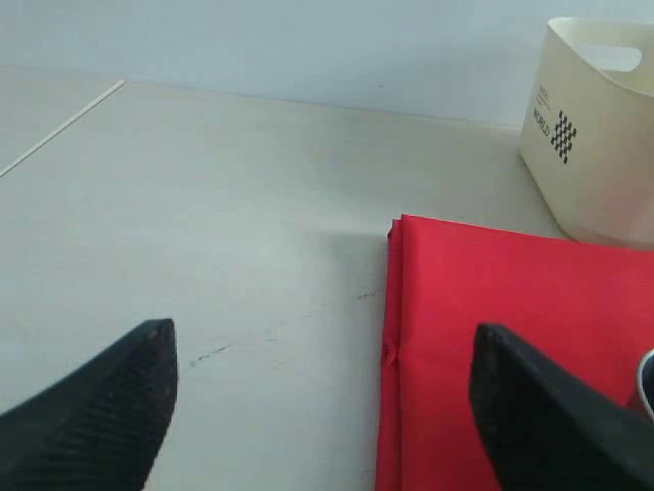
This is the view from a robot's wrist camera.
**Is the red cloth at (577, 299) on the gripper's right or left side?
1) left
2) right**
2) right

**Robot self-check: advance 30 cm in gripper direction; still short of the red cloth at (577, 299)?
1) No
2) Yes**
1) No

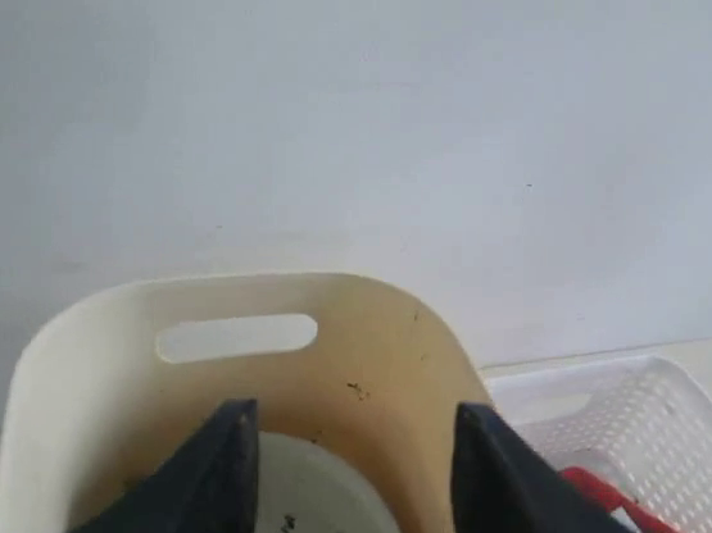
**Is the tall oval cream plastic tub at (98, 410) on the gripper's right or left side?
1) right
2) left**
2) left

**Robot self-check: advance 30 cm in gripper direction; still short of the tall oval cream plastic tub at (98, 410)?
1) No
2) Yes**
1) No

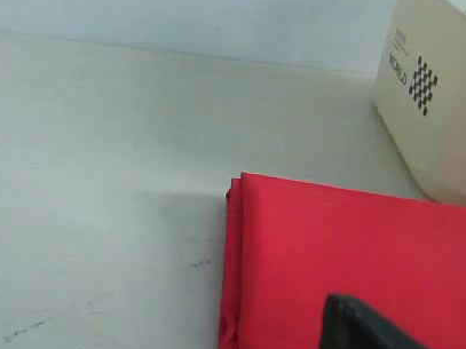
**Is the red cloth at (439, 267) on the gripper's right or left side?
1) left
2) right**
2) right

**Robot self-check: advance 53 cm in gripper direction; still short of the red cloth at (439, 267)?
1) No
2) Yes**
1) No

